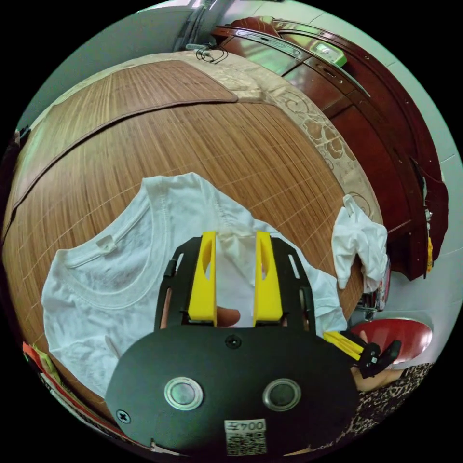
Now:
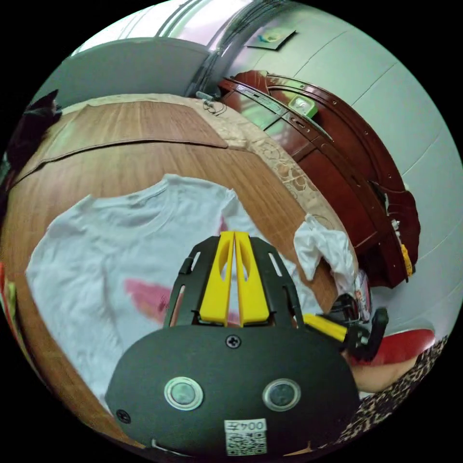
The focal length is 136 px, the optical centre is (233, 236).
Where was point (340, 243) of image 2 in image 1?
[379, 241]
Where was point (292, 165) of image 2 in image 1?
[324, 123]
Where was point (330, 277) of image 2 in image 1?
[359, 276]
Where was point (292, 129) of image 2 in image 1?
[320, 77]
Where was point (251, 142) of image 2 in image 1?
[268, 91]
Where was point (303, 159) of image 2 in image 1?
[337, 116]
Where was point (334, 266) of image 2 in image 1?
[369, 271]
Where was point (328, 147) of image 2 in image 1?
[367, 107]
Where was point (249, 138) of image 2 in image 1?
[264, 86]
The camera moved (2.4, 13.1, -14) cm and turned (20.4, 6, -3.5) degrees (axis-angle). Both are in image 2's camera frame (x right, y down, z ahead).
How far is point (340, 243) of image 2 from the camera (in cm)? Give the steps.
Match in image 1: (379, 241)
Lens distortion: too large to triangulate
Depth by eye ≈ 45.4 cm
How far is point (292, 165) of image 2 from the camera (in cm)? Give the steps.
Match in image 1: (324, 123)
Lens distortion: too large to triangulate
Depth by eye ≈ 74.6 cm
